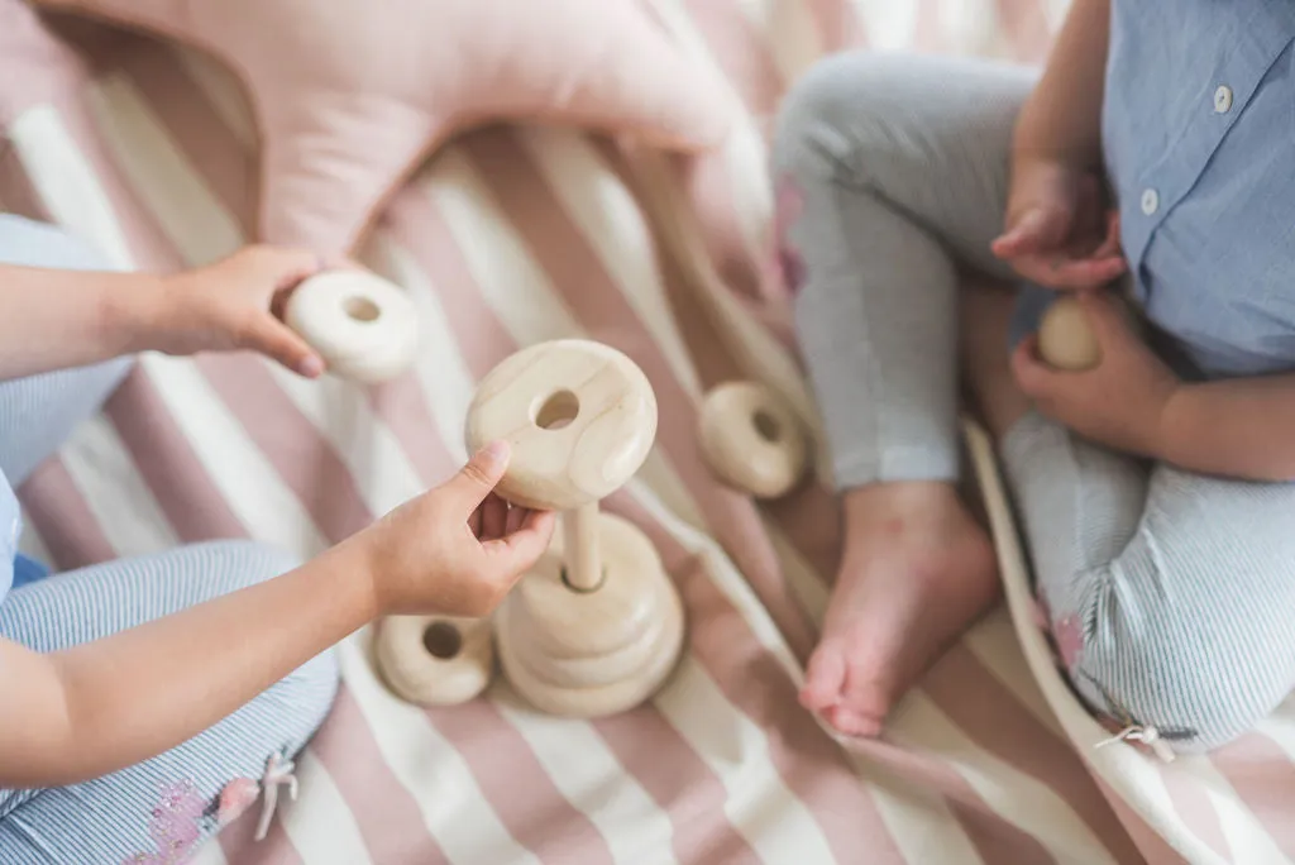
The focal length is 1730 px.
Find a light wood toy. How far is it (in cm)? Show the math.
Location: (596, 554)
Edges: (557, 342), (601, 715)
Size in the image = √((601 - 557)² + (715 - 342)²) = 376 px
Actual size ≈ 16.3 cm
Depth = focal length × actual size / size in the image = 1730 × 16.3 / 376 = 75.0 cm
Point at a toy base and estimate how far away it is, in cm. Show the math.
Location: (593, 629)
Edges: (519, 693), (660, 565)
Size in the image = √((660 - 519)² + (693 - 565)²) = 190 px
Actual size ≈ 8.5 cm
Depth = focal length × actual size / size in the image = 1730 × 8.5 / 190 = 77.4 cm
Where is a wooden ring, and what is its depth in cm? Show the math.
Location: (564, 423)
Edges: (466, 435), (655, 410)
Size in the image = √((655 - 466)² + (435 - 410)²) = 191 px
Actual size ≈ 7.2 cm
Depth = focal length × actual size / size in the image = 1730 × 7.2 / 191 = 65.2 cm
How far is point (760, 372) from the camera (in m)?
0.88
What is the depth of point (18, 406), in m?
0.77
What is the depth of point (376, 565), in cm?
64.9
